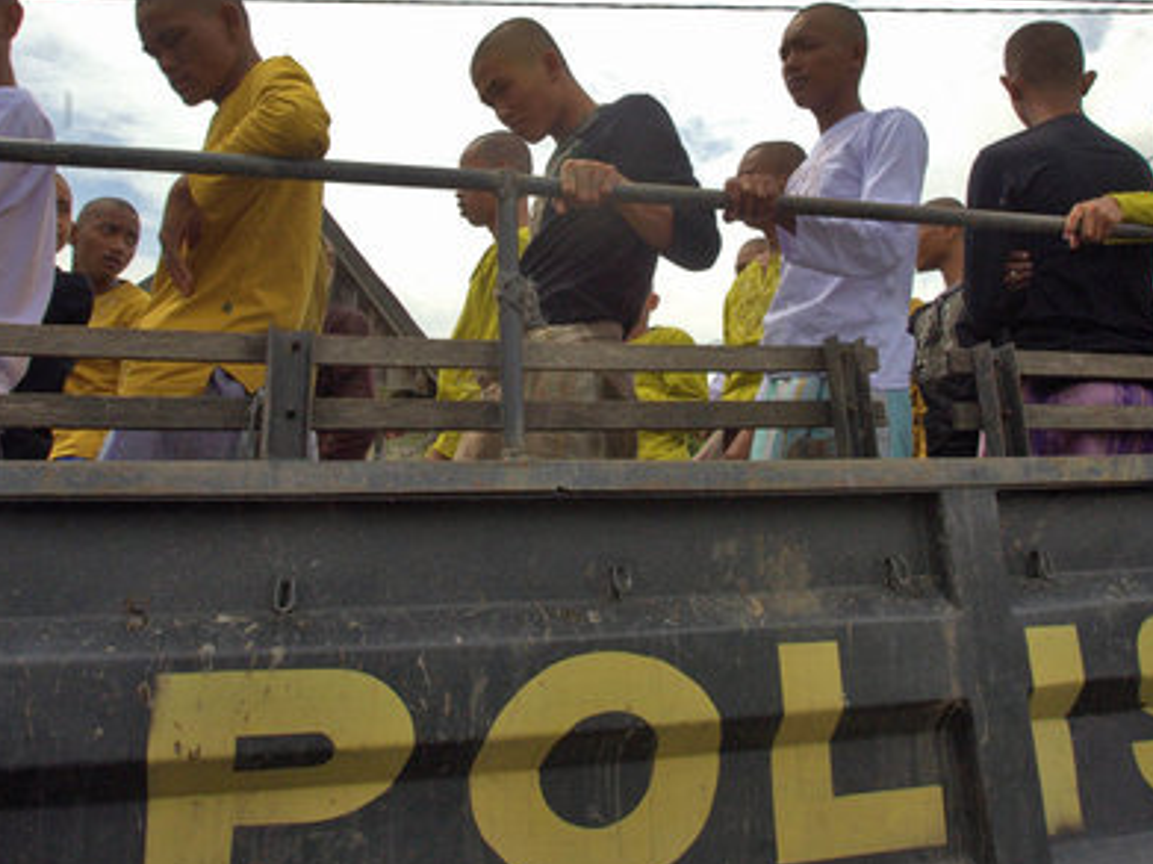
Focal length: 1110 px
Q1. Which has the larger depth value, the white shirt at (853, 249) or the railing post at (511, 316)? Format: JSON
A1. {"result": "white shirt"}

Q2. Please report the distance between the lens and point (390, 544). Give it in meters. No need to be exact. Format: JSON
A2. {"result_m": 1.75}

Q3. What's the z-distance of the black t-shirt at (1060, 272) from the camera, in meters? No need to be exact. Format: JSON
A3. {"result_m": 2.60}

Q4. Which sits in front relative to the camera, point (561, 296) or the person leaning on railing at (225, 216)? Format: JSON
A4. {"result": "person leaning on railing at (225, 216)"}

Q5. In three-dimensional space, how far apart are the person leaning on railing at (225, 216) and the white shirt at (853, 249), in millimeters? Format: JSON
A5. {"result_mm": 1435}

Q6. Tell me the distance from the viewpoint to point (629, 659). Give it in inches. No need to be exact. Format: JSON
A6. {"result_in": 69}

